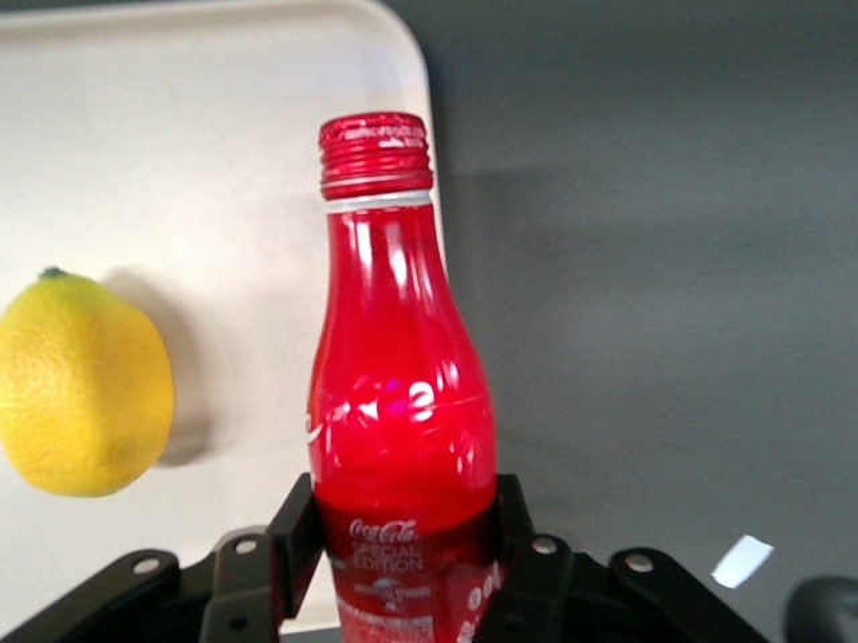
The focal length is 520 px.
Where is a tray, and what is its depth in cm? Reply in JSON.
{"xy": [203, 134], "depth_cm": 20.3}
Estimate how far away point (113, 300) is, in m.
0.19
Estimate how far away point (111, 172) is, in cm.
20.4
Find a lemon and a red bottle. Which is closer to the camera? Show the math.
Lemon: pixel (81, 383), depth ≈ 17.2 cm
Red bottle: pixel (394, 389), depth ≈ 12.2 cm
Compare the depths: 12.2 < 17.2
Closer: red bottle
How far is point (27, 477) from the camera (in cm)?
17.9
